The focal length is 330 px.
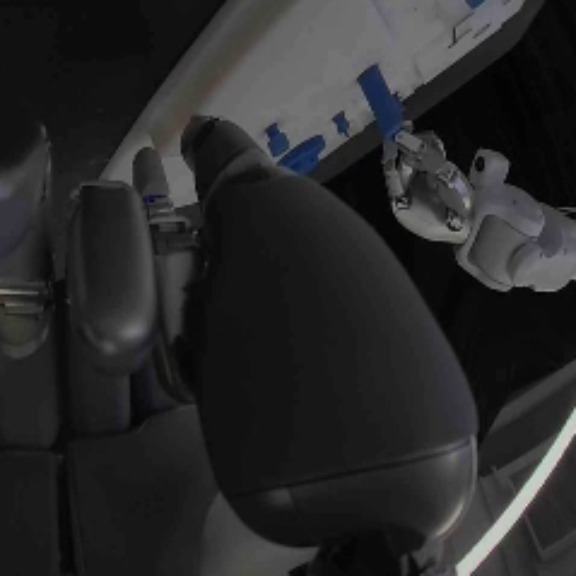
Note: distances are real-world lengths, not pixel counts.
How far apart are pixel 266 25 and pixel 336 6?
29mm

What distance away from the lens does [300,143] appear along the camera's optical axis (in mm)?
319

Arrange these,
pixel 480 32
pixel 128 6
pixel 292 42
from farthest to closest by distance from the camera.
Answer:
1. pixel 480 32
2. pixel 292 42
3. pixel 128 6

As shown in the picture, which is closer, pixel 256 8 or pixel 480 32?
pixel 256 8

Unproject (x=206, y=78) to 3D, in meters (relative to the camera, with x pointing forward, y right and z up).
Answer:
(0.109, -0.030, 0.064)

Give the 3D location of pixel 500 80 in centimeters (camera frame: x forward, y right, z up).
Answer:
(125.1, 104.7, 72.0)

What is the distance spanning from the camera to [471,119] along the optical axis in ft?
4.04

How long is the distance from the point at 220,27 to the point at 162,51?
2.4 cm

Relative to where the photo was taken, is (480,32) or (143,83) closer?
(143,83)

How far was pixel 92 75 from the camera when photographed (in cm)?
9.1

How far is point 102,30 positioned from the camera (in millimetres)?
76

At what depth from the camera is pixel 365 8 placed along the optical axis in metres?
0.11

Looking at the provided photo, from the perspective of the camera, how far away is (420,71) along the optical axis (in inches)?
11.87

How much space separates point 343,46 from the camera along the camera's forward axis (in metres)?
0.14

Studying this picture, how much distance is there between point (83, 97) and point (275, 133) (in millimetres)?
108

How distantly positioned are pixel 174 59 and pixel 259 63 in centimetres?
3.5

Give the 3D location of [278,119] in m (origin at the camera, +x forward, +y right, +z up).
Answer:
(0.176, -0.004, 0.077)

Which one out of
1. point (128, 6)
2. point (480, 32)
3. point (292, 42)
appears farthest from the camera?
point (480, 32)

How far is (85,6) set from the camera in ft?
0.21

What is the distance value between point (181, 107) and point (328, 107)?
0.394 feet

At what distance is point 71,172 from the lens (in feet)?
0.44
